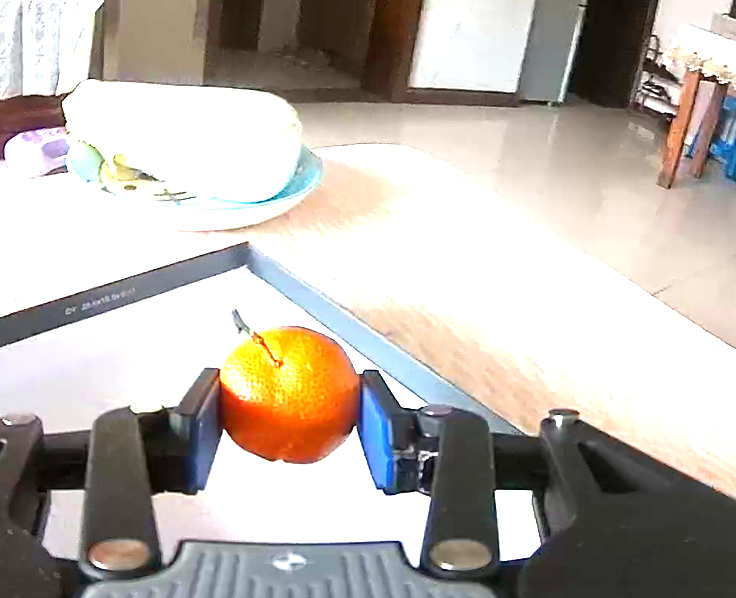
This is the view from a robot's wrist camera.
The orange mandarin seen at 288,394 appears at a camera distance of 13 centimetres.
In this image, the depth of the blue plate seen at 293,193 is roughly 43 centimetres.
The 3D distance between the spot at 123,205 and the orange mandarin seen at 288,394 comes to 27 centimetres.
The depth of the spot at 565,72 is 329 centimetres.
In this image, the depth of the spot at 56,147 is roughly 138 centimetres.
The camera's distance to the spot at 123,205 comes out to 35 centimetres.
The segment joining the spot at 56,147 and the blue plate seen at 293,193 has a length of 128 centimetres.
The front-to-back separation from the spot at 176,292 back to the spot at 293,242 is 12 centimetres.
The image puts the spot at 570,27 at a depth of 308 centimetres.
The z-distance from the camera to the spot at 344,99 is 263 centimetres.
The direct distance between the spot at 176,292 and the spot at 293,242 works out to 13 centimetres.
